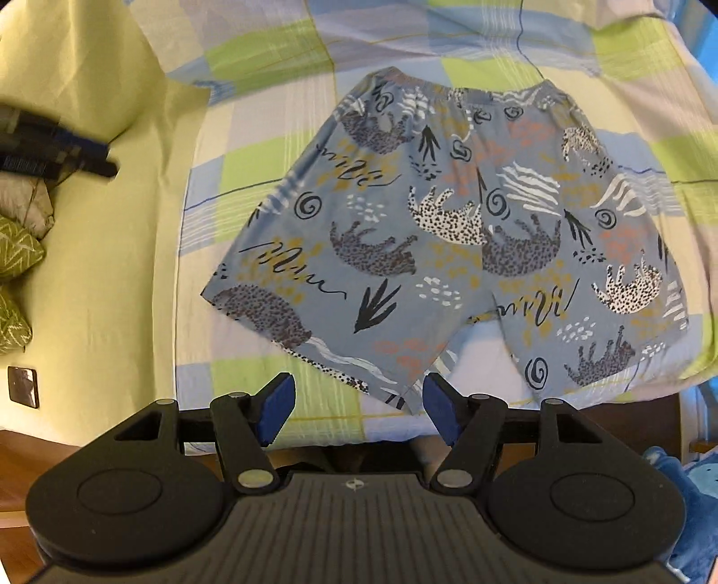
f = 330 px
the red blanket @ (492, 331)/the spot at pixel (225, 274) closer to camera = Red blanket not visible.
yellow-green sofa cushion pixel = (90, 252)
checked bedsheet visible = YES.
